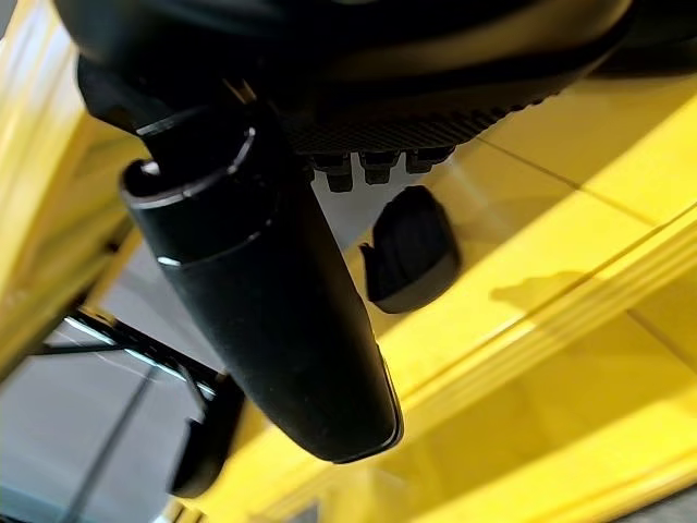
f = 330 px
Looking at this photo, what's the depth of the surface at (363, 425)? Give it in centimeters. 9.4 centimeters
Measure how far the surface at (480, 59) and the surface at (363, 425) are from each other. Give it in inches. 3.6 inches
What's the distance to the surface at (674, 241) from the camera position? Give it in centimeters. 27.0 centimeters
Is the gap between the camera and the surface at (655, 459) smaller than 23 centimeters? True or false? false
